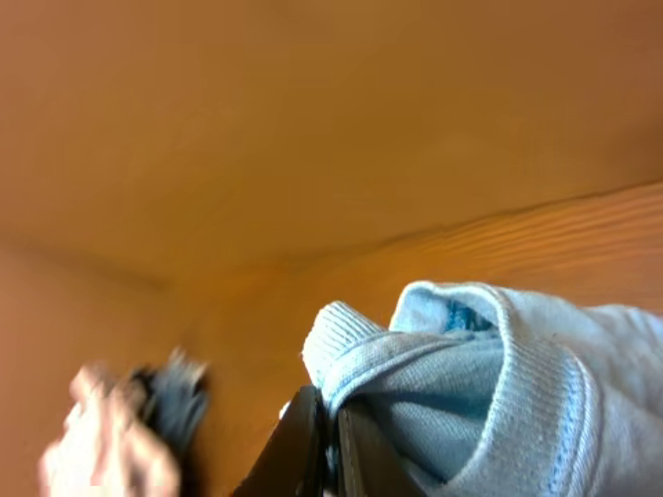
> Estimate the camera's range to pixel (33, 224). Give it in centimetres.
It's 81.3 centimetres away.
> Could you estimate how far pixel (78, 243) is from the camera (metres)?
About 0.888 metres from the camera.
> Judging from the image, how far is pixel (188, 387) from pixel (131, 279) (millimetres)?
Just about 460 millimetres.
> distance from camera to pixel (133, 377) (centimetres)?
That's 74.7 centimetres.
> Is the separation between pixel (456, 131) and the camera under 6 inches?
no
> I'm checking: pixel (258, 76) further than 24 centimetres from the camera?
yes
